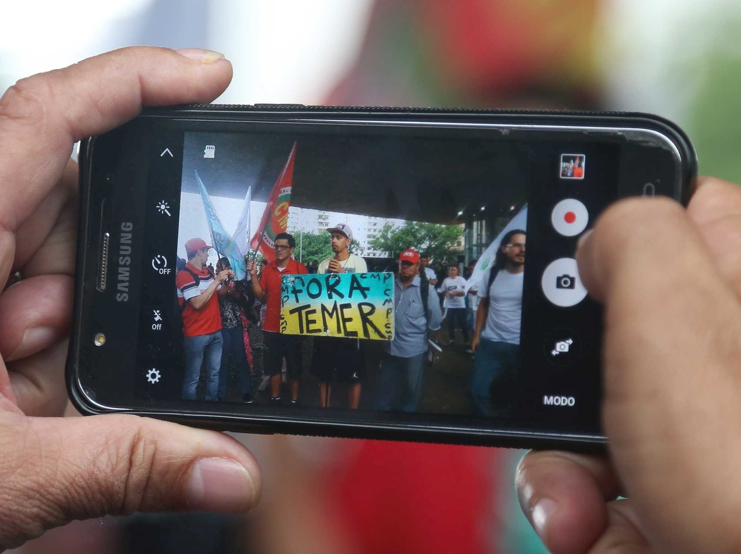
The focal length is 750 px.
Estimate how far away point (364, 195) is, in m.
0.173
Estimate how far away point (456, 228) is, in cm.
17.1
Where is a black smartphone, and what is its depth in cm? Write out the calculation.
Position in the image: (395, 251)
Opposite edges: (75, 282), (684, 198)
Apparent size = √((684 - 75)² + (282 - 198)²) = 615 px
Actual size ≈ 14.2 cm
Depth = focal length × actual size / apparent size = 750 × 14.2 / 615 = 17.3 cm
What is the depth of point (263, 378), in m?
0.176
